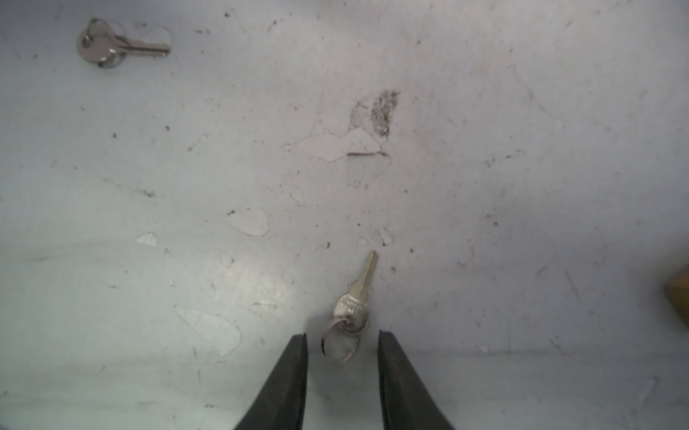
What distance separates the small silver key seen at (356, 297) from the surface at (402, 44) (inches)? Reply in plain English.
The small silver key seen at (356, 297) and the surface at (402, 44) are 3.9 inches apart.
How far is the surface at (158, 342) located from the surface at (159, 373) (inches)? Reply in plain English.
The segment joining the surface at (158, 342) and the surface at (159, 373) has a length of 0.5 inches.
How far away does the small silver key seen at (356, 297) sit from the point where this was shot (inches)? Reply in plain English.
The small silver key seen at (356, 297) appears at a camera distance of 3.9 inches.
How far is the surface at (573, 346) away from the surface at (74, 98) (inches)? Reply in plain English.
Measured point to point, the surface at (573, 346) and the surface at (74, 98) are 9.1 inches apart.
please estimate depth for the surface at (159, 373)
I need it in inches. Reply in plain English.
The surface at (159, 373) is at a depth of 4.1 inches.
how far away is the surface at (573, 346) from the camera in this shot
I need it in inches. Reply in plain English.
In camera coordinates, the surface at (573, 346) has a depth of 3.8 inches.
Depth reading at the surface at (74, 98) (inches)? Reply in plain English.
The camera sees the surface at (74, 98) at a depth of 4.2 inches.
Could you estimate how far the surface at (118, 67) is from the camera (inches)? Reply in plain English.
The depth of the surface at (118, 67) is 4.2 inches.
